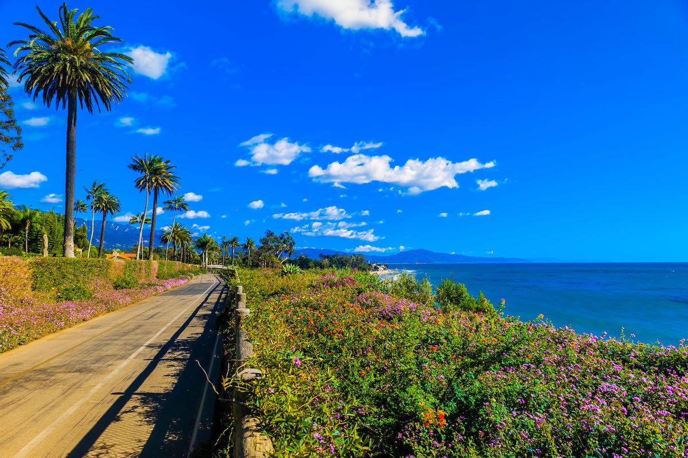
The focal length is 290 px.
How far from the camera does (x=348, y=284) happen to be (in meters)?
12.6

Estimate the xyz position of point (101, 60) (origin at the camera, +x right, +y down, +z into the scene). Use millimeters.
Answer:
(-15229, -10597, 18297)

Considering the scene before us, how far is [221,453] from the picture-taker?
3.33 meters

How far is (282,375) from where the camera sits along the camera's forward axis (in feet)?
9.64

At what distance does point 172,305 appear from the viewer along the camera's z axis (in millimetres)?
16219

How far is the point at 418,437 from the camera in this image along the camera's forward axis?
312 centimetres

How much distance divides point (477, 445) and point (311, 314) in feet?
16.4

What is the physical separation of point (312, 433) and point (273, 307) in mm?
6058

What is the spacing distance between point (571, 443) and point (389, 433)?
6.00 ft

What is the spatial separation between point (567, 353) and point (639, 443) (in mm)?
2457

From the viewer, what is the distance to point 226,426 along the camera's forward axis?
3758 millimetres

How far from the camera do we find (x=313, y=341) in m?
5.78

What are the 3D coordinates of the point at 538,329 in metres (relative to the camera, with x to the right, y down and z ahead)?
(4.18, 2.17, 6.27)

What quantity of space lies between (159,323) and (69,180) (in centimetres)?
1297

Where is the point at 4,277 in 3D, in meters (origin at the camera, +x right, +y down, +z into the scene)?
(-11.67, 1.66, 10.02)

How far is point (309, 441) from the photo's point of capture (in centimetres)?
217

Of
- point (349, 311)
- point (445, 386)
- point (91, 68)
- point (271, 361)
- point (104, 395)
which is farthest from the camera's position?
point (91, 68)

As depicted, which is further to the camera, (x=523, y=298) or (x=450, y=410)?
(x=523, y=298)

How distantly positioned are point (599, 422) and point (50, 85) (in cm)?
2643

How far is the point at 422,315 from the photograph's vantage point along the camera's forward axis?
8.06 metres

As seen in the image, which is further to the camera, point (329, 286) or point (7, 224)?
point (7, 224)

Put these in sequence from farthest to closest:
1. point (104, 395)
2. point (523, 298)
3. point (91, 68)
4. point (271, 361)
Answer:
point (523, 298)
point (91, 68)
point (104, 395)
point (271, 361)

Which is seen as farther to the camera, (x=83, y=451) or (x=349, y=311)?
(x=349, y=311)
